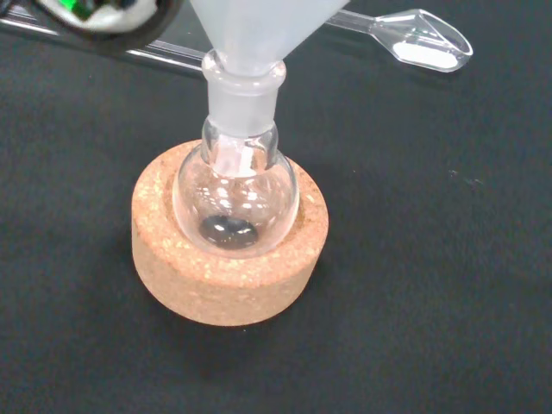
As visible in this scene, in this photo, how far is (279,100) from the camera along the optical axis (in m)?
0.310

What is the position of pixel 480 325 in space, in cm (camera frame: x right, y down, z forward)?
(8.9, 5.2, 23.3)

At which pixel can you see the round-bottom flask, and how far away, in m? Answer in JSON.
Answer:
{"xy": [234, 194], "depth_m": 0.189}

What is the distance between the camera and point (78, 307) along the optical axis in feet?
0.657

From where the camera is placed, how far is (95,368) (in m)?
0.187

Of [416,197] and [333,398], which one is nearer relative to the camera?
[333,398]

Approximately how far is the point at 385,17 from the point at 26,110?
23.7 cm

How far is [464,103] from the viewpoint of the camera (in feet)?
1.146

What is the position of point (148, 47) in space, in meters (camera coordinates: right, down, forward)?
(-0.076, -0.095, 0.313)

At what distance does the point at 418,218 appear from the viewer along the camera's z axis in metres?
0.270

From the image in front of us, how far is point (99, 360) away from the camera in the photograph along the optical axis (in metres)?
0.189

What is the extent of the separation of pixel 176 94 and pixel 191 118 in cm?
2.1

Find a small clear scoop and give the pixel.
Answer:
[420, 39]

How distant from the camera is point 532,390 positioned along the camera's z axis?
0.217m

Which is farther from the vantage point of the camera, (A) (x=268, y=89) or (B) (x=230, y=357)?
(B) (x=230, y=357)

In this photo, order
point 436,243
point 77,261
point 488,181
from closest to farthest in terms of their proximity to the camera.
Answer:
point 77,261
point 436,243
point 488,181

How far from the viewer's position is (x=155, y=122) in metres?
0.276

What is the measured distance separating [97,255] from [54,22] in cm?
16.9

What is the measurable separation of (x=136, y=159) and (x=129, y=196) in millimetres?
24
